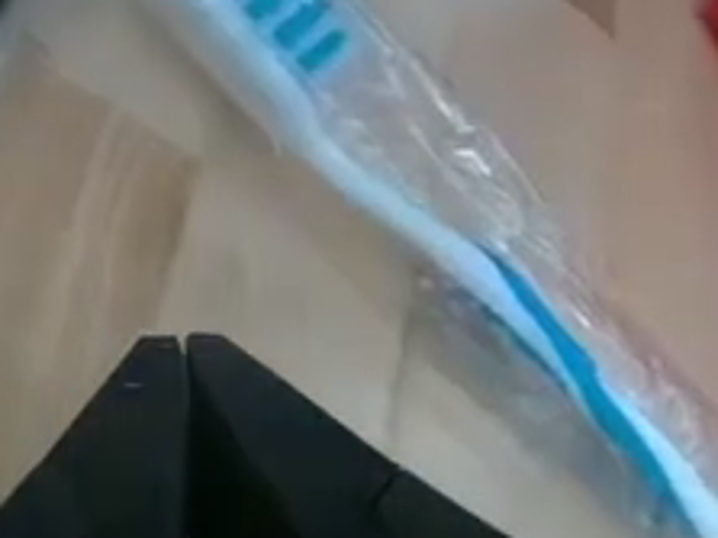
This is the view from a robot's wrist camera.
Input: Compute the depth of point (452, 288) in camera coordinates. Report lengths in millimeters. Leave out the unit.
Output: 186
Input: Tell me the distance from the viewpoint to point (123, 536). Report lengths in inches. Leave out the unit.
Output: 2.5
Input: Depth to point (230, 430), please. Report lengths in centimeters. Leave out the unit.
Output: 8.3
